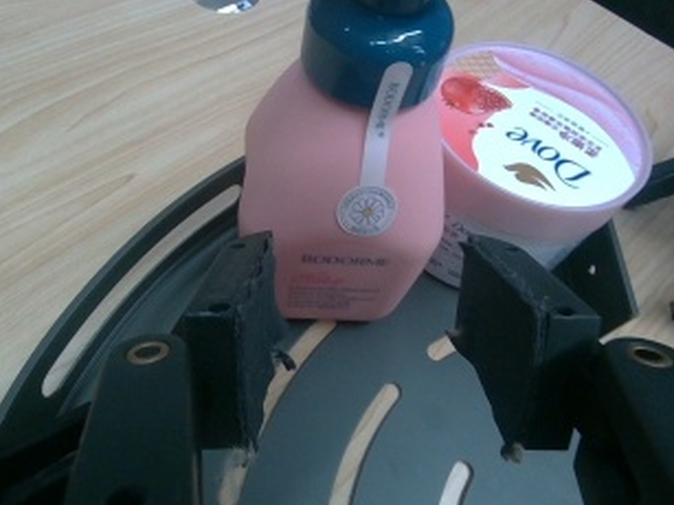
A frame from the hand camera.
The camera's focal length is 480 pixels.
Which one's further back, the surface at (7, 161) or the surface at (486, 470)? The surface at (7, 161).
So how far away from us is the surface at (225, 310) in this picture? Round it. ~3 inches.
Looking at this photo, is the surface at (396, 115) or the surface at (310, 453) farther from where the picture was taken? The surface at (310, 453).
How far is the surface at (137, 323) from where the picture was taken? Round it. ~8 inches.
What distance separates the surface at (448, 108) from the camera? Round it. ~8 inches.
